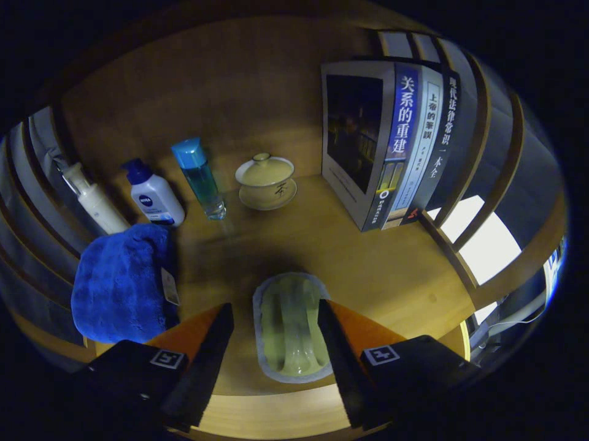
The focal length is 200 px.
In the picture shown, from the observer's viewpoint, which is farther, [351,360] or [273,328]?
[273,328]

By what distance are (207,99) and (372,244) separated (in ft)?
1.07

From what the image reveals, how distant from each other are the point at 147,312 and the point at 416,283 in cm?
30.3

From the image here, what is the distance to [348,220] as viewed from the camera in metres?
0.29

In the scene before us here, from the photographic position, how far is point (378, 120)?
16.2cm

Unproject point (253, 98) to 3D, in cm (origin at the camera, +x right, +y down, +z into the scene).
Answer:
(-5.4, -20.5, 23.7)

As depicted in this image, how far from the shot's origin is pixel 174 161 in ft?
0.90

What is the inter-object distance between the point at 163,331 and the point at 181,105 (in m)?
0.33

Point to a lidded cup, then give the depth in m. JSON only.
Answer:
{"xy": [266, 180], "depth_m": 0.258}

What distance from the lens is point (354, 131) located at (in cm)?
21.4

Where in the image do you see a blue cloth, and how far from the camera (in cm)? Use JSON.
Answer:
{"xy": [123, 285], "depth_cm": 14.6}

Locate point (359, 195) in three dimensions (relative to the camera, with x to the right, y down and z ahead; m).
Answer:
(0.086, -0.039, 0.252)

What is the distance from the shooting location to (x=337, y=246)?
256mm

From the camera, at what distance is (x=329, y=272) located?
22.8cm

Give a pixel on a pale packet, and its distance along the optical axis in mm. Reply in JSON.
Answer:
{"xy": [289, 327], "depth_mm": 132}

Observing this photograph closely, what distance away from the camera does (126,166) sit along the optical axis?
0.632 ft

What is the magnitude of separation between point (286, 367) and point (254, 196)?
24.6 cm

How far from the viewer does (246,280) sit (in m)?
0.22

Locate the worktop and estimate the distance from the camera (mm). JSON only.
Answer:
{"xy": [368, 269], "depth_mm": 228}

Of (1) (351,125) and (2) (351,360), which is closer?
(2) (351,360)

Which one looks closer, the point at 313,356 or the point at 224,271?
the point at 313,356
